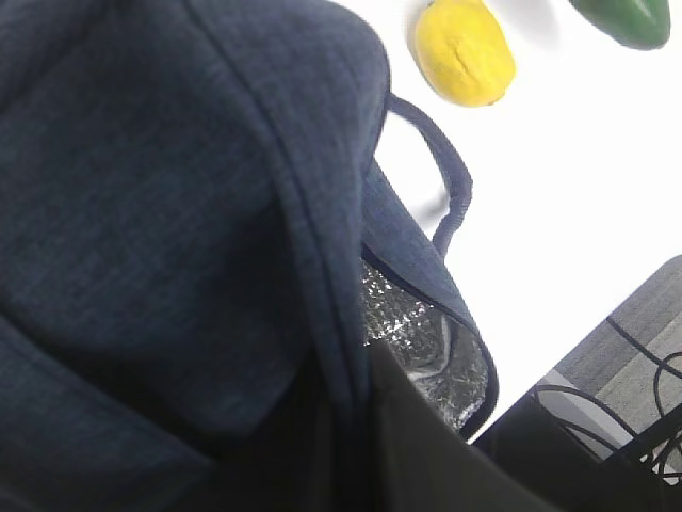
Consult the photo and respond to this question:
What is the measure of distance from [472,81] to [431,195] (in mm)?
72

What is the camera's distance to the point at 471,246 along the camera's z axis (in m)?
0.345

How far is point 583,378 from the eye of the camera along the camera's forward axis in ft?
4.346

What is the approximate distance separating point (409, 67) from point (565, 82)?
0.382ft

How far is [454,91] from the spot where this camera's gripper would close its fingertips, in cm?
24.2

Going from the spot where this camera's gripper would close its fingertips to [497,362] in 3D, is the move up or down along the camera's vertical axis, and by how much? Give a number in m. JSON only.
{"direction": "down", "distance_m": 0.052}

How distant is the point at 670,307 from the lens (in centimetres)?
149.2

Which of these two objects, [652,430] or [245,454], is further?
[652,430]

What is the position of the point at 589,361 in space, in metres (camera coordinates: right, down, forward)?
(0.625, 0.306, 1.328)

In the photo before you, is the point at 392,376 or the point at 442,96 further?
the point at 442,96

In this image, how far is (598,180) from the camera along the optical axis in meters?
0.375

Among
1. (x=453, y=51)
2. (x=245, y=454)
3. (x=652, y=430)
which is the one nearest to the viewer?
(x=245, y=454)

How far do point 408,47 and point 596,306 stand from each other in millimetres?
228

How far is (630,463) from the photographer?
56.6 centimetres

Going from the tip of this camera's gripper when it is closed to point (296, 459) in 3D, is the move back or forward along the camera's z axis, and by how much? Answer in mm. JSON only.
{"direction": "back", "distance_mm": 47}

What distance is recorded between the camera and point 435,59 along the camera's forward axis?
31.2 cm

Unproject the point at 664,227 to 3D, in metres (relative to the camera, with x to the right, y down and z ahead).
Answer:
(0.244, -0.009, 0.399)

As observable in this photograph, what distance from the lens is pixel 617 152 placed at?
37.9cm

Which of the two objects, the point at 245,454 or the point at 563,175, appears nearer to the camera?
the point at 245,454

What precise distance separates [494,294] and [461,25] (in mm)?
171

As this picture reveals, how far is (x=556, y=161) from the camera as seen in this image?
36.3 cm

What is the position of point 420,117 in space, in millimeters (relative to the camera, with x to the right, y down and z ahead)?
(49, -75, 327)

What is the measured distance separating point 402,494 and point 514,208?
12.36 inches

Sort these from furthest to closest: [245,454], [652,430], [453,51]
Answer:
[652,430] → [453,51] → [245,454]

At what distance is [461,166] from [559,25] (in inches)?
4.77

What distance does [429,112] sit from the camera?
330mm

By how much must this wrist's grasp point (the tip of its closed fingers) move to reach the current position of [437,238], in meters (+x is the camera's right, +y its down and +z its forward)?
(0.059, -0.032, 0.212)
